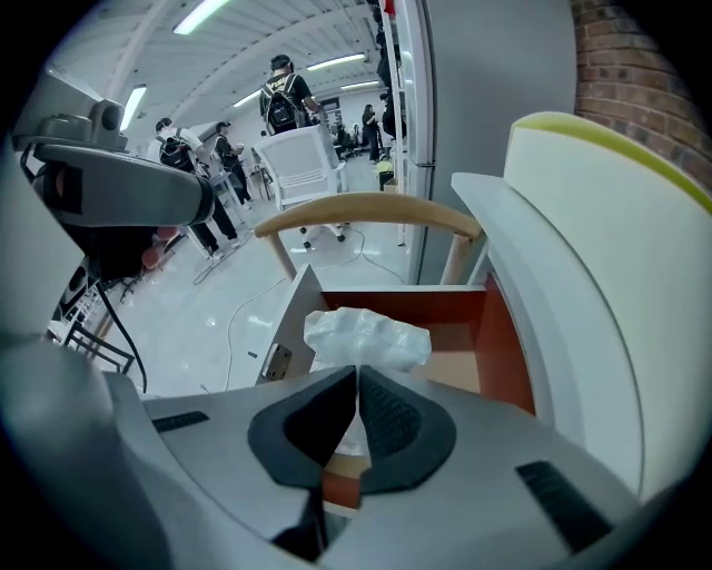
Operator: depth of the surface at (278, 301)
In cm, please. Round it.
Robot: It's about 105 cm away.
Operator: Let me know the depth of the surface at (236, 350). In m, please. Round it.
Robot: Its depth is about 0.83 m.
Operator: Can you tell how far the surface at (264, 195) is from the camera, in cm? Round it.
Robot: 281 cm from the camera.
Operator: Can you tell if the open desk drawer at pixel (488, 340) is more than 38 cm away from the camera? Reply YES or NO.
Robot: NO
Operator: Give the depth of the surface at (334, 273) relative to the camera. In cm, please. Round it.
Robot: It's roughly 119 cm from the lens.
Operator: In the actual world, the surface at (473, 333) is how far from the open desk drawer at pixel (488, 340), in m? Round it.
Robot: My estimate is 0.06 m.
